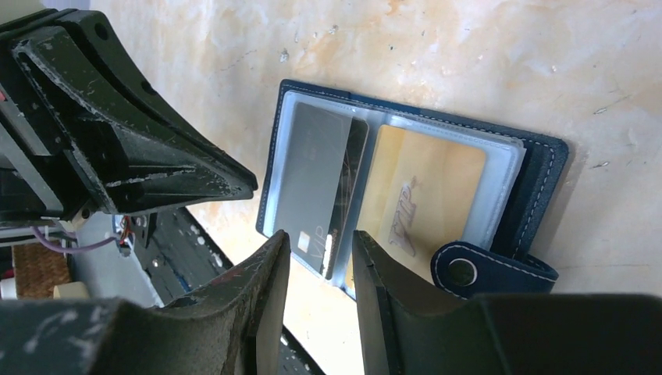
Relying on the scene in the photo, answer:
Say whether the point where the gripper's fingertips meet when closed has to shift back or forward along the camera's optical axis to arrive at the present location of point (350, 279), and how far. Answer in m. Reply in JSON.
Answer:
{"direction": "forward", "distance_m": 0.028}

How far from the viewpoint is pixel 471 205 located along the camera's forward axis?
127 mm

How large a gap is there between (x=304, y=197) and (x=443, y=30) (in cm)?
10.8

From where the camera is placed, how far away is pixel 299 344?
8.79 inches

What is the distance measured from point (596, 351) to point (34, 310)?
54 millimetres

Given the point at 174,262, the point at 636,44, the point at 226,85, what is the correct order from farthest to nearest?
the point at 174,262 → the point at 226,85 → the point at 636,44

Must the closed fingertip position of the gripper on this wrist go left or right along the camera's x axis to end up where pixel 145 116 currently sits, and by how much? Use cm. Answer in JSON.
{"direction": "left", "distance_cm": 9.2}

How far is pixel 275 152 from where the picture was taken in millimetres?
210

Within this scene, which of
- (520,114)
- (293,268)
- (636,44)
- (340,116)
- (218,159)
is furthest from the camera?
(293,268)

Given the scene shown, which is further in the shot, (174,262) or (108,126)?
(174,262)

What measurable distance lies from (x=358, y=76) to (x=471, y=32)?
0.192 ft

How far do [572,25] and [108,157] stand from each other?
0.714 feet

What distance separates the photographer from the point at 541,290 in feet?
0.359

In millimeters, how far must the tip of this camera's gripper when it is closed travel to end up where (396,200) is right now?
36

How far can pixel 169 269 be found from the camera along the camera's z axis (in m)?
0.348

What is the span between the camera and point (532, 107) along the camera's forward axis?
0.121 metres

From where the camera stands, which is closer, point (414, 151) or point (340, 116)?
point (414, 151)

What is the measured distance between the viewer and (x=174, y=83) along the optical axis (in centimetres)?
32.8

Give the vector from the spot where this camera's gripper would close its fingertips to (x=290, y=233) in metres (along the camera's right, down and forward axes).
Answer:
(-0.020, 0.006, 0.054)

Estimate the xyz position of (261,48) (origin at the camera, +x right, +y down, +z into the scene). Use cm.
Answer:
(-4.7, -9.7, 23.0)

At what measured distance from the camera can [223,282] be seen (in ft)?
0.289

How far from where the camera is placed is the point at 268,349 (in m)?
0.094

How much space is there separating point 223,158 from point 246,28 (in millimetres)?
107

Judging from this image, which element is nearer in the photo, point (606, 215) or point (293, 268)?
point (606, 215)

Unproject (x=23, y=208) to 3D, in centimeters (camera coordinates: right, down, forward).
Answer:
(-16.1, 1.0, 17.4)

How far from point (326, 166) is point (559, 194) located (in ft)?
0.340

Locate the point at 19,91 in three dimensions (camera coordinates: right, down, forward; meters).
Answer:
(-0.133, -0.042, 0.142)
